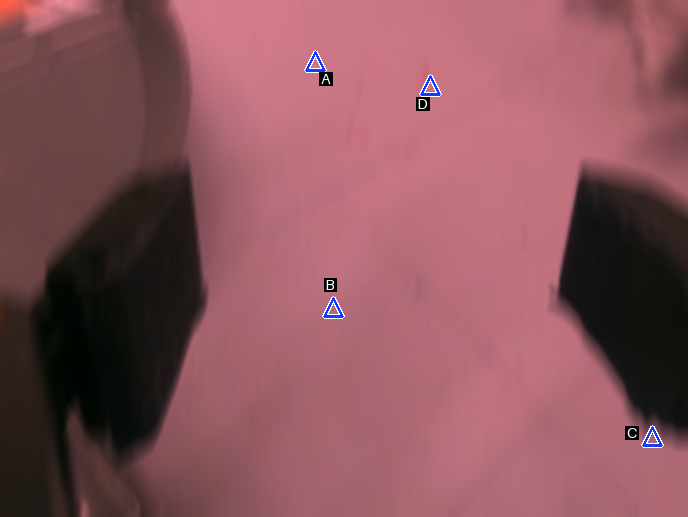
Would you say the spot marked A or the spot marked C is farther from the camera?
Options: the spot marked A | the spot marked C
the spot marked A
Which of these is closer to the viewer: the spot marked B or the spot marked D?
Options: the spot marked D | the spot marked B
the spot marked B
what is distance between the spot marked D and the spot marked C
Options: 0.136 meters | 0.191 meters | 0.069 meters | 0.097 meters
0.136 meters
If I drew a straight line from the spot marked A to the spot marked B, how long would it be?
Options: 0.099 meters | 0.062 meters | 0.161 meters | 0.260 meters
0.099 meters
